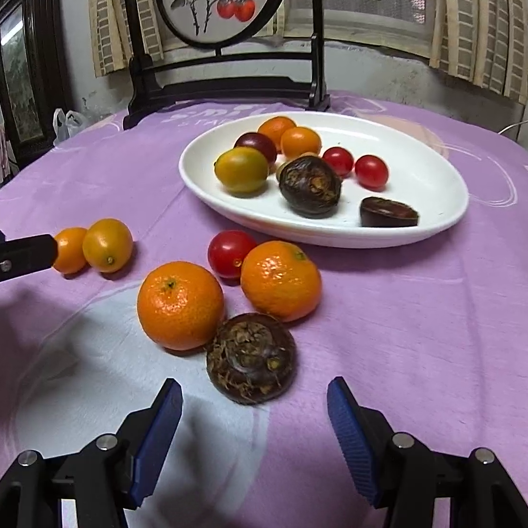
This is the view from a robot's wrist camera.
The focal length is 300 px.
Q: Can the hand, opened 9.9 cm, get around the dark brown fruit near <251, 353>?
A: yes
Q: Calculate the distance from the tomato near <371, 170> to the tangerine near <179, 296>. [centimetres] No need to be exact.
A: 19 cm
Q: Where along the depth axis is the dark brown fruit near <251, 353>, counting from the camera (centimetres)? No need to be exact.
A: 13 cm
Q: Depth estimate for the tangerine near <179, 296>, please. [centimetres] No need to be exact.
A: 13 cm
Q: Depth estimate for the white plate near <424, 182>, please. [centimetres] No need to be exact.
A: 23 cm
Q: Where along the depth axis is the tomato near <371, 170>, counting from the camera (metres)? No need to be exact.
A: 0.22 m
